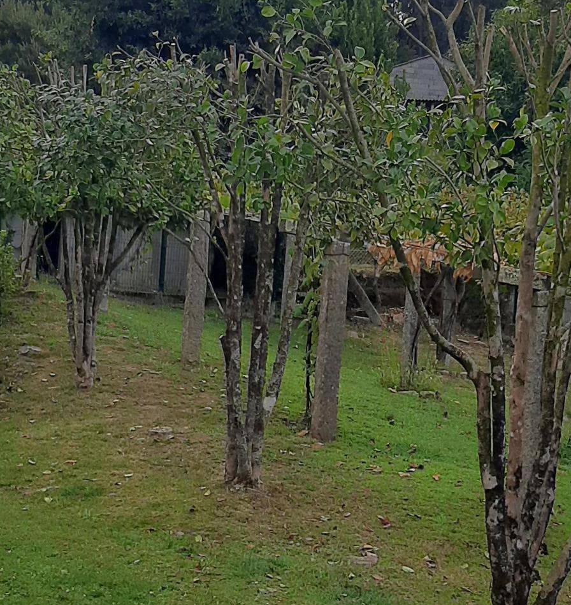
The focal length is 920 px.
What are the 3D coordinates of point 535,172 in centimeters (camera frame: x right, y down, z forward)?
(99, -51, 367)

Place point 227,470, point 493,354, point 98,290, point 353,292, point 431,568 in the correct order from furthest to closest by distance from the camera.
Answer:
point 353,292 > point 98,290 > point 227,470 > point 431,568 > point 493,354

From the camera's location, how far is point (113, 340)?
34.8 feet

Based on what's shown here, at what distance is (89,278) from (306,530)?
12.8ft

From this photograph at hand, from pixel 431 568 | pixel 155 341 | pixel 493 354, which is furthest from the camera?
pixel 155 341

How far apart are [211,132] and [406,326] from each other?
586 centimetres

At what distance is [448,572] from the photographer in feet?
15.7

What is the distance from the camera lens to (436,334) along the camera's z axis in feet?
12.3

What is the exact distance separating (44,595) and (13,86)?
24.6 feet

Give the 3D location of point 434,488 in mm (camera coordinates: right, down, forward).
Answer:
(995, 1245, 6173)

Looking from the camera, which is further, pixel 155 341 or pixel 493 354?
pixel 155 341

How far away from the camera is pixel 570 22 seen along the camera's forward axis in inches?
145

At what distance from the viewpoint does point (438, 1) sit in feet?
116

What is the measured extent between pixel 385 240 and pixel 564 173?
303cm

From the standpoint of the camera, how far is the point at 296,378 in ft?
32.4

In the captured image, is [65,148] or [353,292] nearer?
[65,148]

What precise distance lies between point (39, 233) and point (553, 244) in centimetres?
725

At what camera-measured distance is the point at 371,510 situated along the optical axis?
5.58 m

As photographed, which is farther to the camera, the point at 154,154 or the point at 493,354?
the point at 154,154

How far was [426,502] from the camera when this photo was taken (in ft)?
19.2

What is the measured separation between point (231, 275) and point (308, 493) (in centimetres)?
147

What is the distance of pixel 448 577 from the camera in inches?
185

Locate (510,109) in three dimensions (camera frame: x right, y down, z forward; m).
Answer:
(5.01, -4.30, 20.71)
